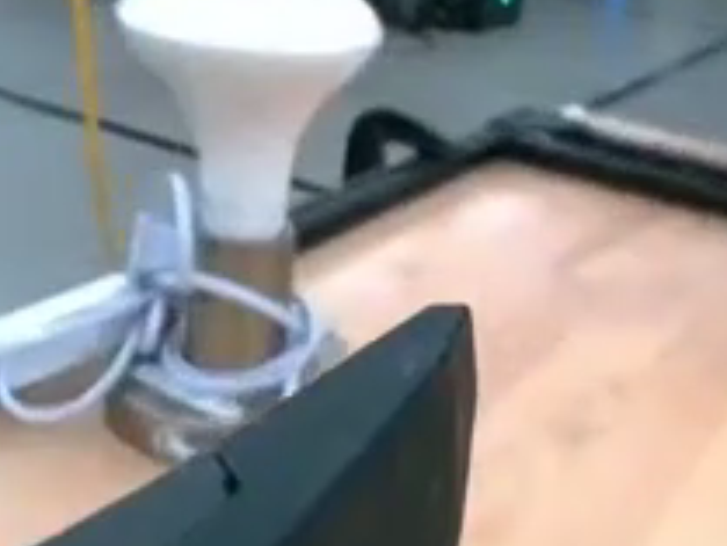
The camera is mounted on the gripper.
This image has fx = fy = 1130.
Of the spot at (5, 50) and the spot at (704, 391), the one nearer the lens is the spot at (704, 391).
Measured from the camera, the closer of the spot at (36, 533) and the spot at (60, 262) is the spot at (36, 533).
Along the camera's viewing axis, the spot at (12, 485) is 44.6 cm out.
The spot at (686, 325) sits 59.4 cm from the camera.
